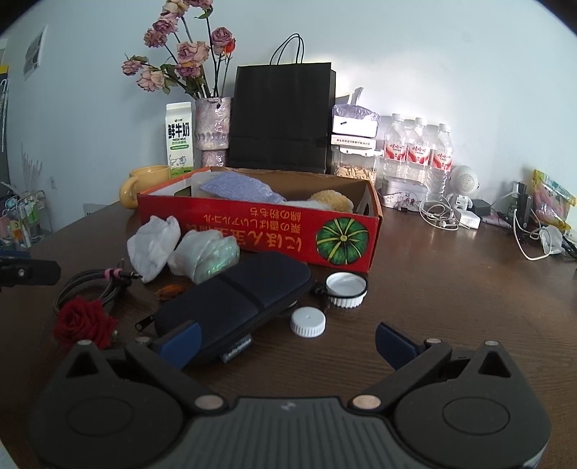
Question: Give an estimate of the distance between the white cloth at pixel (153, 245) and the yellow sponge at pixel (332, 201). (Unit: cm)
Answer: approx. 24.4 cm

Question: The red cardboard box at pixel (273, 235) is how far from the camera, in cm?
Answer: approx. 31.3 cm

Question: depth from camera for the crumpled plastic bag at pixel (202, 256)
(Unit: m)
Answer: approx. 0.243 m

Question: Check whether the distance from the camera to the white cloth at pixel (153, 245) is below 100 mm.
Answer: no

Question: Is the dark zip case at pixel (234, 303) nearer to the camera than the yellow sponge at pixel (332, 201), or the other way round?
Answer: the dark zip case

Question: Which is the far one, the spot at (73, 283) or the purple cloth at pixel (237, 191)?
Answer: the purple cloth at pixel (237, 191)

